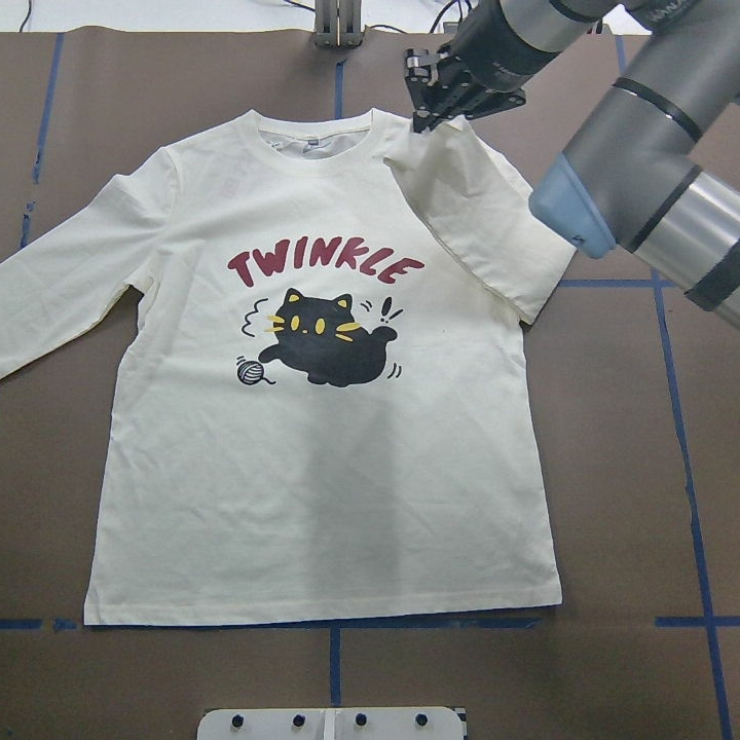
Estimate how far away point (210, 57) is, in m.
1.024
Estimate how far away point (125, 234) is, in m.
0.909
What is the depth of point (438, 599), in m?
0.760
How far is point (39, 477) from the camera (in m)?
0.806
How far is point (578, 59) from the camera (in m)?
1.027
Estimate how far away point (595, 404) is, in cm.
84.8
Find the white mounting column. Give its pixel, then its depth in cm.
(392, 723), 70.9 cm
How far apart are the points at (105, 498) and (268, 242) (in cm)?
36.8
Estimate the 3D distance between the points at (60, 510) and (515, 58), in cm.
64.5
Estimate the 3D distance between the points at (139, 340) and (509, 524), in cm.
47.6
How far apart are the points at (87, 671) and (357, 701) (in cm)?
27.7
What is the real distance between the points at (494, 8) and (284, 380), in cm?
45.8
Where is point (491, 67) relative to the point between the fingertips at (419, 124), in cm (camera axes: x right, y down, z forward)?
4.4, 0.4, -14.8
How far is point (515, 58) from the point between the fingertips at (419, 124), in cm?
17.5
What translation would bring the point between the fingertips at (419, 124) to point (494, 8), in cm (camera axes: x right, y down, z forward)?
4.1, -2.7, -18.0
